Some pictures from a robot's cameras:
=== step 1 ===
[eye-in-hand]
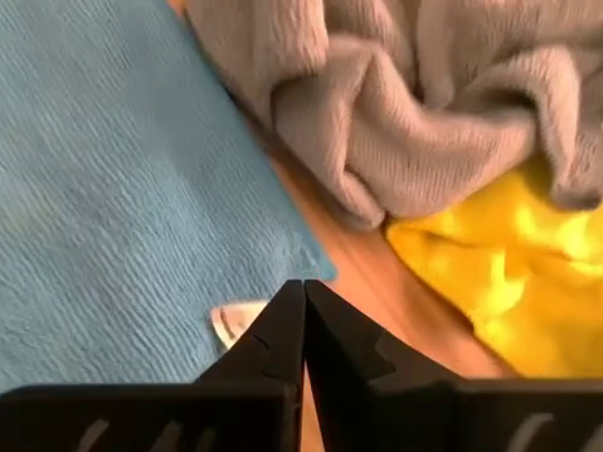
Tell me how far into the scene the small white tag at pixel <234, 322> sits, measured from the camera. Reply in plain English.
The small white tag at pixel <234, 322> sits about 14.6 cm away.
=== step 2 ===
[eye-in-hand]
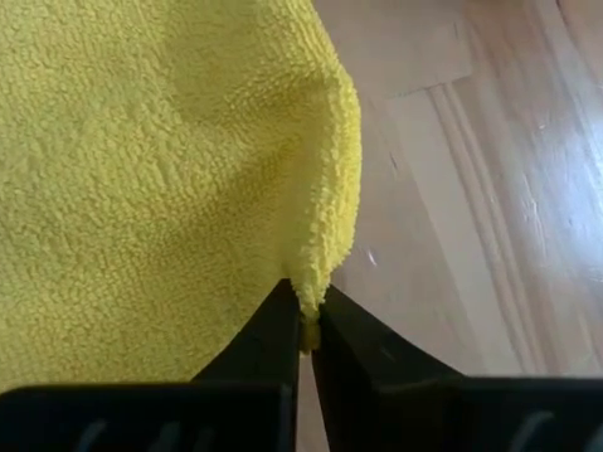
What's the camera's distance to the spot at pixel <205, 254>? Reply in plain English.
I'd estimate 11.6 cm.
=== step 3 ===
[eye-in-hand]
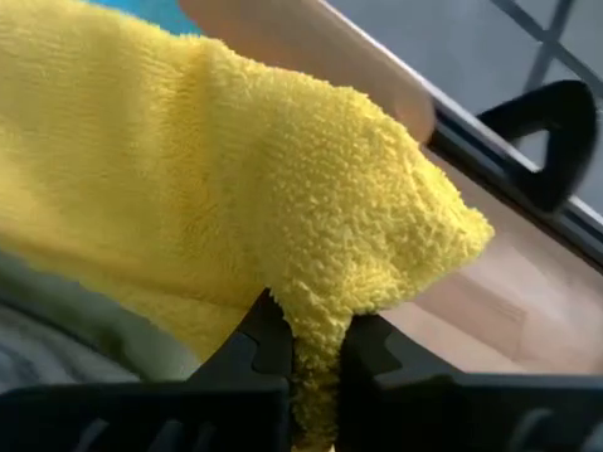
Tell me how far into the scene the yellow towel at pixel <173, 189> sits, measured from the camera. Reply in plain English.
About 11.2 cm from the camera.
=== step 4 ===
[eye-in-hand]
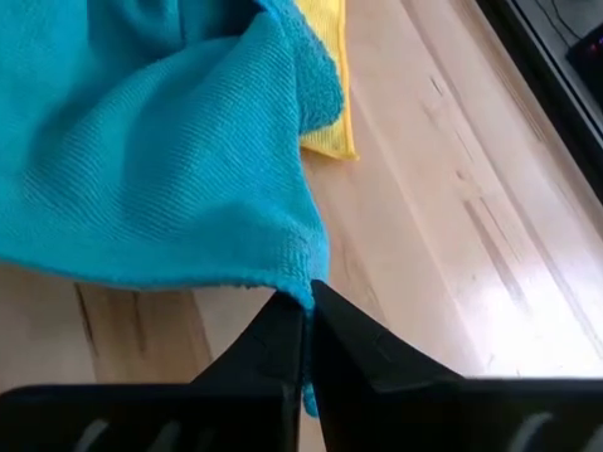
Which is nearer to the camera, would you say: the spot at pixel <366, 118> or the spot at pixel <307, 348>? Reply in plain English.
That would be the spot at pixel <307, 348>.
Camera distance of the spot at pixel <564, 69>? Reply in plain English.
It's roughly 36.0 cm from the lens.
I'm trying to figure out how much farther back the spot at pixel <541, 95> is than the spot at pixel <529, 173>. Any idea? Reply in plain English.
By about 4.8 cm.
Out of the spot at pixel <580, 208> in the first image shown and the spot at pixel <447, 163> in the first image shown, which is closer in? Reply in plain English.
The spot at pixel <447, 163> in the first image shown, by the look of it.
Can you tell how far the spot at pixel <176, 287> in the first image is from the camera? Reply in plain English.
The depth is 14.2 cm.
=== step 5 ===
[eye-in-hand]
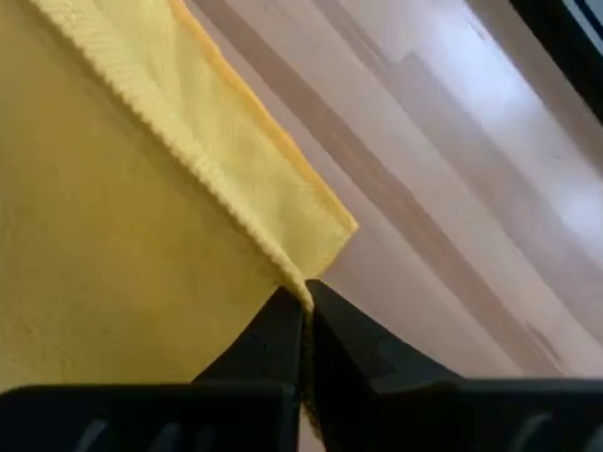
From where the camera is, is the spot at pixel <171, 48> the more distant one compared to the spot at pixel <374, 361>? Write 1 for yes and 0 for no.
1
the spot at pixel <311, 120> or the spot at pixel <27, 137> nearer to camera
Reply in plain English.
The spot at pixel <27, 137> sits closer.
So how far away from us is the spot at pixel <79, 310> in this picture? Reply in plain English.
Estimated at 13.1 cm.
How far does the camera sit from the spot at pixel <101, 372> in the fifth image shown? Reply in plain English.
Roughly 13.2 cm.
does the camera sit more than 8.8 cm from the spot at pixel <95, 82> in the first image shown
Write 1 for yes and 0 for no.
1
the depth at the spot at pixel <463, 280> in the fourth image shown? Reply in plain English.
I'd say 24.0 cm.
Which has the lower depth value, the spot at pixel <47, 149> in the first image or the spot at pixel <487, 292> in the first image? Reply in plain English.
It looks like the spot at pixel <47, 149> in the first image is nearer.
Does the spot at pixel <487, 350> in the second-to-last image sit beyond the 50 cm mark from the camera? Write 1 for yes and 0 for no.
0
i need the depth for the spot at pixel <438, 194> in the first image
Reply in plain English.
16.2 cm, roughly.
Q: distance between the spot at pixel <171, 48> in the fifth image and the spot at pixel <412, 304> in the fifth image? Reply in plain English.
About 14.3 cm.
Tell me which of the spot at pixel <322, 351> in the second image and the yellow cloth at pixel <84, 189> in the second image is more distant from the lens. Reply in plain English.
I'd go with the yellow cloth at pixel <84, 189> in the second image.
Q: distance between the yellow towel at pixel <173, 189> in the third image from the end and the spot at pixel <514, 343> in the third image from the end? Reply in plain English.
Roughly 27.6 cm.
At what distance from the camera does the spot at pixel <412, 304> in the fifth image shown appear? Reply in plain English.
It's roughly 18.2 cm from the lens.
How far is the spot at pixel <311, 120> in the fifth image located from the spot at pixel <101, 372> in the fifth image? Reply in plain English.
Looks like 12.3 cm.
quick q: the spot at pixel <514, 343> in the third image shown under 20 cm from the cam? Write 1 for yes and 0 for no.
0
